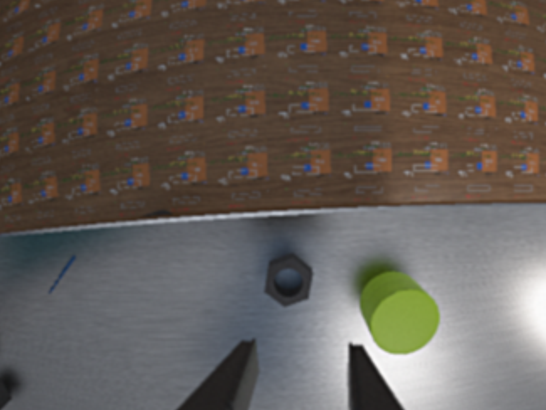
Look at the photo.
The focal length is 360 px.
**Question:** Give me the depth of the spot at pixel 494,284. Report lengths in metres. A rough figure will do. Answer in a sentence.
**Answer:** From where the picture was taken, the spot at pixel 494,284 is about 0.25 metres away.

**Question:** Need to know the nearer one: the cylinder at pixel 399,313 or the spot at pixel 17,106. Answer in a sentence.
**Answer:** Comparing the cylinder at pixel 399,313 and the spot at pixel 17,106, the smaller distance from the camera belongs to the cylinder at pixel 399,313.

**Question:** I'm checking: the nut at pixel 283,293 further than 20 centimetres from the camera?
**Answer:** Yes.

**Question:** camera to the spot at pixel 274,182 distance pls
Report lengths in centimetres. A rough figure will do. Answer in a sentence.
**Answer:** Seen from the camera, the spot at pixel 274,182 lies at a depth of 100 centimetres.

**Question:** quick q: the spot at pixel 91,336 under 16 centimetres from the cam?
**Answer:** No.

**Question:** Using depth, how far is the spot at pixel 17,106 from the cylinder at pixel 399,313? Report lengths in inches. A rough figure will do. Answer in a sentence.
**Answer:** The Euclidean distance from the spot at pixel 17,106 to the cylinder at pixel 399,313 measures 53 inches.

